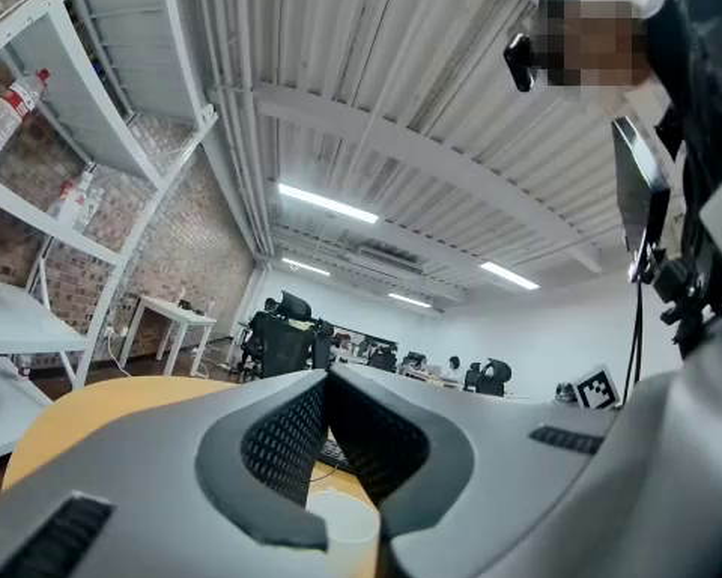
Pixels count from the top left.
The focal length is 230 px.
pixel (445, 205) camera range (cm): 272.6
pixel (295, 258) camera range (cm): 438.5
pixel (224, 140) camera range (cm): 186.2
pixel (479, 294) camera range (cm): 476.3
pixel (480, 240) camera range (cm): 326.4
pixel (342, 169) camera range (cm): 247.7
